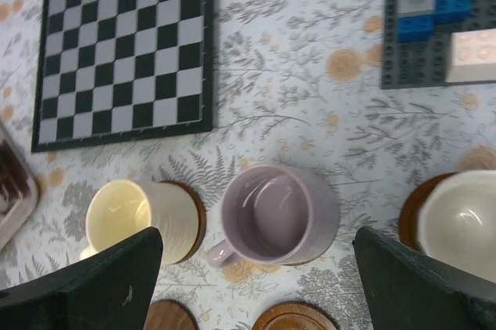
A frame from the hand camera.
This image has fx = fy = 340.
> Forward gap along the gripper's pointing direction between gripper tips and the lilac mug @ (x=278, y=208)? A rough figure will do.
Looks like 16 centimeters.
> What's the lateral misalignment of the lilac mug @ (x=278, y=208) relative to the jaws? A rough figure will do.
It's 2 centimeters right.
